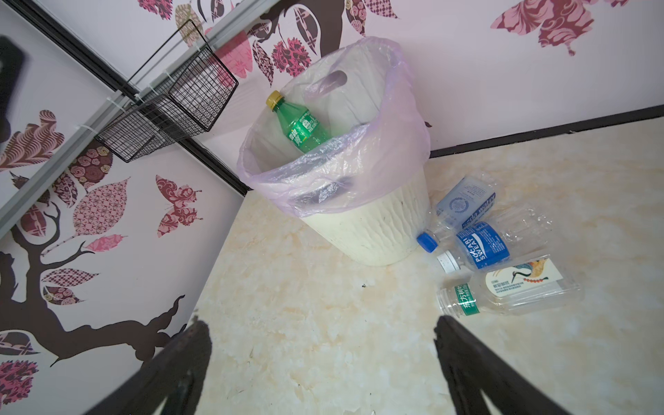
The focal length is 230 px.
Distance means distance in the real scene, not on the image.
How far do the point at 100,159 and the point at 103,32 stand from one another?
284 millimetres

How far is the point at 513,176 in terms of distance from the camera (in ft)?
1.417

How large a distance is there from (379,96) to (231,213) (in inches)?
28.11

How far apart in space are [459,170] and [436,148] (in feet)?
0.341

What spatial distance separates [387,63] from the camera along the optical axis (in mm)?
325

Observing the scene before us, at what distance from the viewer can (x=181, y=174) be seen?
2.527 feet

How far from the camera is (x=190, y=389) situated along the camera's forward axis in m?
0.082

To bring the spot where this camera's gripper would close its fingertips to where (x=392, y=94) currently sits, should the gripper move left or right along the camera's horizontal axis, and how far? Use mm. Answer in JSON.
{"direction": "right", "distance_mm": 71}

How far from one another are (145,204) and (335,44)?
0.660 metres

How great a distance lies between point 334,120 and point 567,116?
446mm

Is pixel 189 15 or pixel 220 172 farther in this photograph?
pixel 220 172

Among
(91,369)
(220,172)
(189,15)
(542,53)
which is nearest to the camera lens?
(542,53)

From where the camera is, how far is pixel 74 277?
1.808 ft

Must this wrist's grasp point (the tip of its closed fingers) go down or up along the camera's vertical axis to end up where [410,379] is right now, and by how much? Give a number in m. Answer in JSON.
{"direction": "down", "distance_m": 0.209}

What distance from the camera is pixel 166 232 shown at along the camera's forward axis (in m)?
0.719

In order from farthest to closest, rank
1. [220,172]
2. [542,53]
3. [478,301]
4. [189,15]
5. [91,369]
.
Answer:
1. [220,172]
2. [91,369]
3. [189,15]
4. [542,53]
5. [478,301]

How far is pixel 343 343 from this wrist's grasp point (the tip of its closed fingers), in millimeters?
394

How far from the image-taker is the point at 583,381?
0.894 ft

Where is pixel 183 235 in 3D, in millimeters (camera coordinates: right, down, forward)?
(-452, 117, 761)

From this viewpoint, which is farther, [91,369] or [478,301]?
[91,369]

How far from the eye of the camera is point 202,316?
2.165 feet

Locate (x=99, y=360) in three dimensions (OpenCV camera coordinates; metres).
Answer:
(-0.548, 0.378, 0.573)

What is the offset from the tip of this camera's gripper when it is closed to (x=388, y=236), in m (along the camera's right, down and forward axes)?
(0.108, 0.009, 0.284)

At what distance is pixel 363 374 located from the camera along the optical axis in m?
0.388

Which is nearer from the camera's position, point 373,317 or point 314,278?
point 373,317

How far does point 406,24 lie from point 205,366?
503mm

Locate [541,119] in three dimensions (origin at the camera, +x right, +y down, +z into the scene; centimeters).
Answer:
(43.6, -14.5, 46.2)
